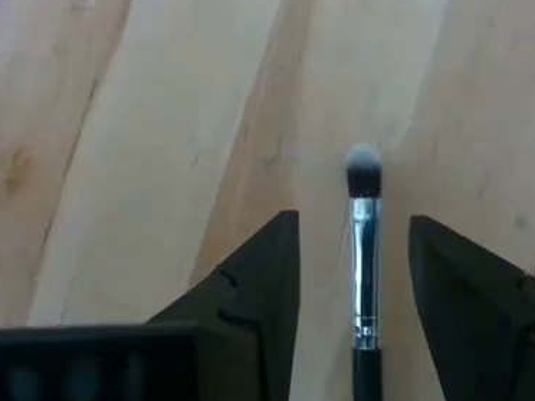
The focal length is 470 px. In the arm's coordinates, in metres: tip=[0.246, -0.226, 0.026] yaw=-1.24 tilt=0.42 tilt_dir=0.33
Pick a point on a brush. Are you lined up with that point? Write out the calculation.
Brush: at (363, 163)
Spot straight below the gripper: (354, 226)
Gap right in the picture ~ 0.003 m
Gap up in the picture ~ 0.017 m
Picture right, in the arm's axes = (cos(yaw), sin(yaw)) = (cos(-1.24), sin(-1.24)) = (0.325, -0.946)
Picture up, in the arm's axes = (-sin(yaw), cos(yaw)) = (0.946, 0.325)
Move = gap right * picture right + gap up * picture up = 0.003 * (0.325, -0.946) + 0.017 * (0.946, 0.325) = (0.017, 0.003) m
New position = tip + move = (0.246, -0.226) + (0.017, 0.003) = (0.263, -0.223) m
Length of the move = sqrt(0.017**2 + 0.003**2) = 0.017 m
Lined up (within 0.02 m)? 0.017 < 0.02, so yes
